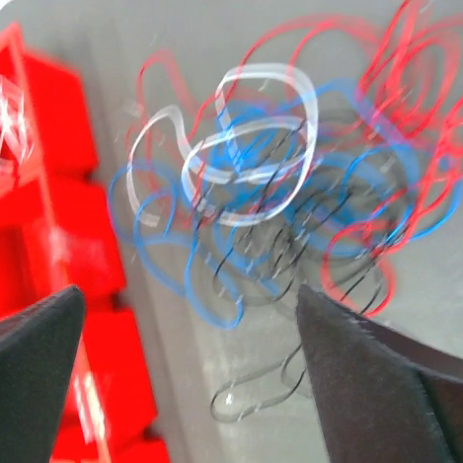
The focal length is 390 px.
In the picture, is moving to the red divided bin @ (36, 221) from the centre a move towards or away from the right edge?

away from

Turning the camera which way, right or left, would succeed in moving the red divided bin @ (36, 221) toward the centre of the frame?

left

